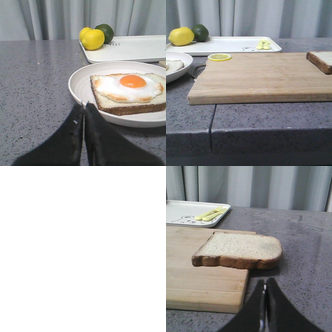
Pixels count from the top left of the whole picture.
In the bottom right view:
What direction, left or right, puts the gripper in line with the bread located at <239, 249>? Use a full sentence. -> Compared with the jaws, the bread located at <239, 249> is off to the left.
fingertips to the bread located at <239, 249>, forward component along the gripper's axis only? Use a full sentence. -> In the pointing direction, the distance still to close between the jaws and the bread located at <239, 249> is 16.5 cm.
